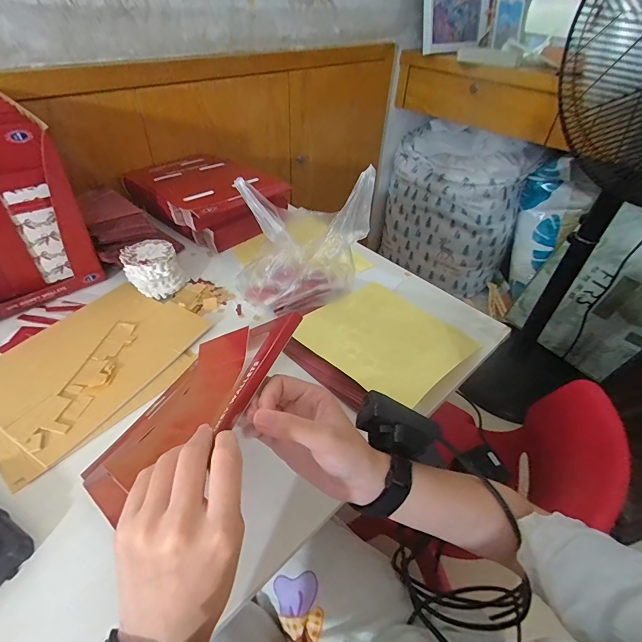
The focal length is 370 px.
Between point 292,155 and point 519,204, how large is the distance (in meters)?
0.793

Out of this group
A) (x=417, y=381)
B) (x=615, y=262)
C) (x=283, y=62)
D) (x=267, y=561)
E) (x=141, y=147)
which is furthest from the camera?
(x=615, y=262)

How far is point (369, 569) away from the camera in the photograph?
45.8 centimetres

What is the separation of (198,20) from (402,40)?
73.3 centimetres

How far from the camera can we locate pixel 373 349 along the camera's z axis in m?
0.520

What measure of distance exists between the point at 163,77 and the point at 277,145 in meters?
0.348

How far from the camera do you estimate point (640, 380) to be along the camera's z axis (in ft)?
2.477

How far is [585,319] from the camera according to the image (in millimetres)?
1083

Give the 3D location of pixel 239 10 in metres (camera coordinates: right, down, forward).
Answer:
(-0.177, -0.677, 0.801)

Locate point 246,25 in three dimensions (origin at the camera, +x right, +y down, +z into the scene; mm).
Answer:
(-167, -666, 827)

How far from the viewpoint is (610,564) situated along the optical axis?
0.269 metres

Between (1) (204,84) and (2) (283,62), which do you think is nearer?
(1) (204,84)

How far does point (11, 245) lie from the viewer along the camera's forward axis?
0.515 m

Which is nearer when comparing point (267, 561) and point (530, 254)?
point (267, 561)

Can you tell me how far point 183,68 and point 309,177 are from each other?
1.527 ft

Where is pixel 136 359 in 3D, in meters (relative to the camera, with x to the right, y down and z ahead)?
(-0.250, 0.052, 0.497)

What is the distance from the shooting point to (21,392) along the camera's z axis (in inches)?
17.72

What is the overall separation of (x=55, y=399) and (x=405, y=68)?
1.380 meters

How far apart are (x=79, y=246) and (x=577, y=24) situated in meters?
0.885

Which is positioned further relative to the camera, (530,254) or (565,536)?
(530,254)

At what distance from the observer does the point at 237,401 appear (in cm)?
27.0

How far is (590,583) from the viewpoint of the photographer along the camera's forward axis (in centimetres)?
26.7

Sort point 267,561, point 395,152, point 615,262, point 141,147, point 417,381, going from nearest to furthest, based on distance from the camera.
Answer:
point 267,561 → point 417,381 → point 141,147 → point 615,262 → point 395,152
